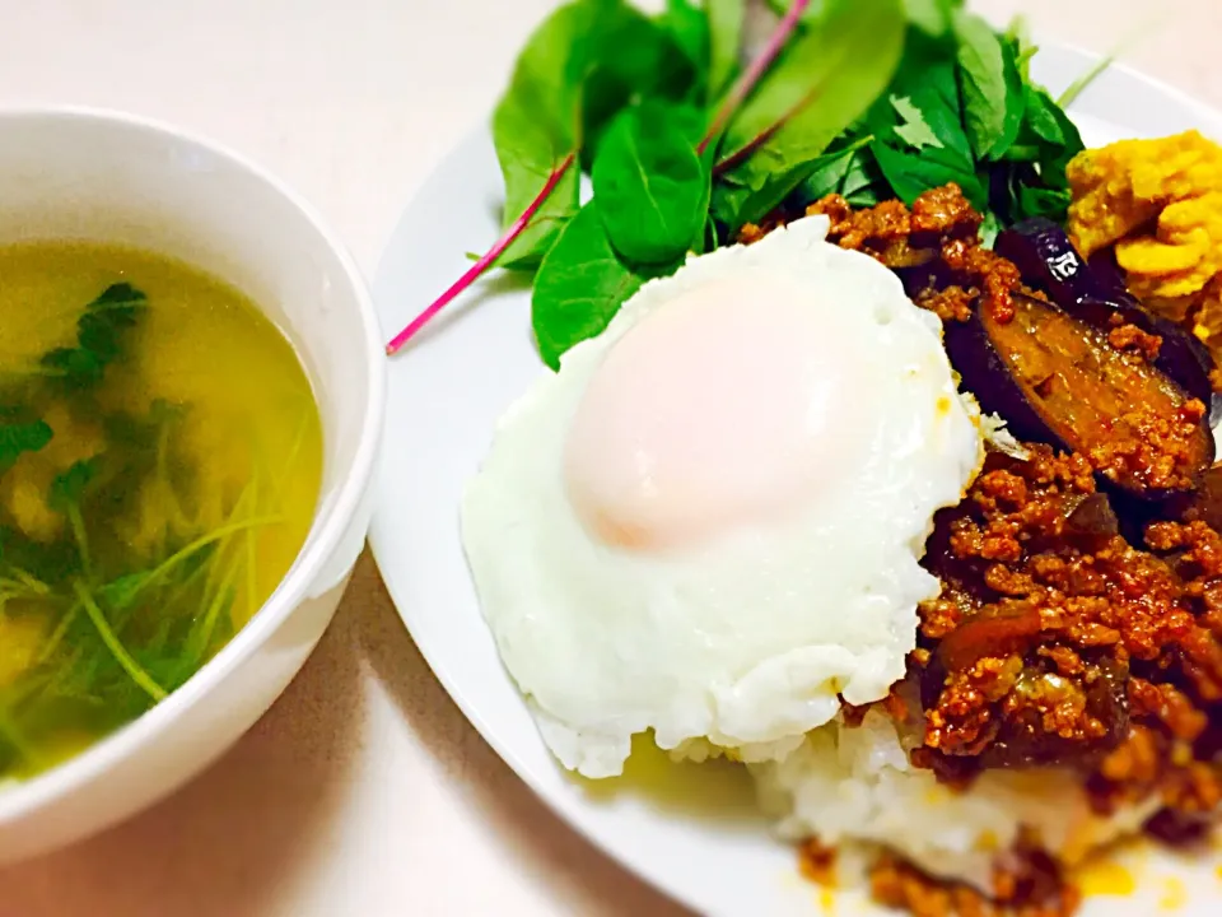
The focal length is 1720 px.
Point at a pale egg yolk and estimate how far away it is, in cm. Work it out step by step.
Location: (717, 417)
Edge pixels: (574, 506), (849, 333)
Apparent size = √((849 - 574)² + (506 - 333)²) = 325 px
Physical size ≈ 5.3 cm
Distance from the camera = focal length × physical size / apparent size = 1720 × 5.3 / 325 = 28.0 cm
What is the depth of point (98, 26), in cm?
38.9
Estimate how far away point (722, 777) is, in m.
0.283
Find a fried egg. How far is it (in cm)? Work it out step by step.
Location: (722, 507)
Edge pixels: (546, 740), (894, 278)
Apparent size = √((894 - 546)² + (740 - 278)²) = 578 px
Physical size ≈ 9.4 cm
Distance from the camera = focal length × physical size / apparent size = 1720 × 9.4 / 578 = 28.0 cm
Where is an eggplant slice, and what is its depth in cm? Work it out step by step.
Location: (1085, 396)
Edge pixels: (947, 322), (1207, 468)
Apparent size = √((1207 - 947)² + (468 - 322)²) = 298 px
Physical size ≈ 5.1 cm
Distance from the camera = focal length × physical size / apparent size = 1720 × 5.1 / 298 = 29.4 cm
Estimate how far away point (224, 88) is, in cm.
38.3
